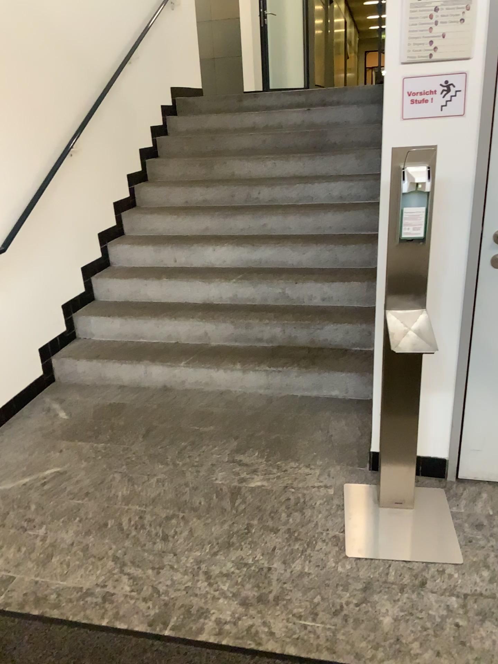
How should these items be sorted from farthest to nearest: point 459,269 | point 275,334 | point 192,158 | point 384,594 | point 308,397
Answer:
point 192,158, point 275,334, point 308,397, point 459,269, point 384,594

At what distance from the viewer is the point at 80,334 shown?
347 cm

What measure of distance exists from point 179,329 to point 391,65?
6.62 ft

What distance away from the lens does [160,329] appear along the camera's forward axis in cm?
341

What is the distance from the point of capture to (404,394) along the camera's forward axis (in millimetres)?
2055

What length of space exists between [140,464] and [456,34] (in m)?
2.08

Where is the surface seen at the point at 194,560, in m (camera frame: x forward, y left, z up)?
(1.97, 0.19, -0.84)

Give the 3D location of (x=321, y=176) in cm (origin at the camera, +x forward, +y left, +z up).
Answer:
(422, -56, 113)

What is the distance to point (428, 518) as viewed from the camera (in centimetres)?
209

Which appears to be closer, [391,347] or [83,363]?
[391,347]

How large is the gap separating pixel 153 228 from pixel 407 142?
2.60 metres

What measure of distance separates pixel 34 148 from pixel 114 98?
4.02ft

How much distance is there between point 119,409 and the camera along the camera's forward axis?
3008 mm

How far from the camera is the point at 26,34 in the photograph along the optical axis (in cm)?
299

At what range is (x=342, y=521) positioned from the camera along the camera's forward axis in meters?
2.10

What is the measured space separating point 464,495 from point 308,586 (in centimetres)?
77

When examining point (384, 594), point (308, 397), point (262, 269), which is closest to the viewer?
point (384, 594)

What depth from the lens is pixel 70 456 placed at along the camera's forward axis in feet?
8.58

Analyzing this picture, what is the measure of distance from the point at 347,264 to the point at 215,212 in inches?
46.6

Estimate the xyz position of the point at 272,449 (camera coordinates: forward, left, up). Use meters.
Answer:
(2.58, -0.11, -0.58)

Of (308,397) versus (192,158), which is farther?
(192,158)

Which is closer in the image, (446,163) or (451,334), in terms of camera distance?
(446,163)

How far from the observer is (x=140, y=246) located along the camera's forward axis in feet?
13.1
